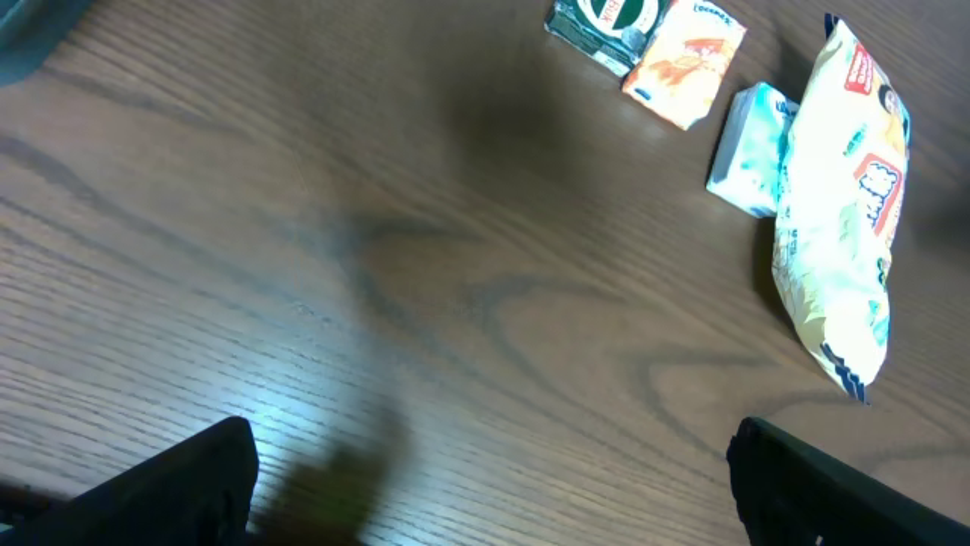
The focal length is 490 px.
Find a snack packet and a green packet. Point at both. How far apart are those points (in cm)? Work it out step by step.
Snack packet: pixel (846, 158), depth ~ 30.5 cm
Green packet: pixel (603, 25), depth ~ 29.0 cm
Offset in the image plane ~ 17.3 cm
Depth offset = 30.5 - 29.0 = 1.5 cm
Distance = sqrt(offset in the image plane**2 + depth offset**2) = sqrt(17.3**2 + 1.5**2) = 17.4 cm
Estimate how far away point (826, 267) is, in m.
0.308
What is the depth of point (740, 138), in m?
0.308
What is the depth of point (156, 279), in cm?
24.4
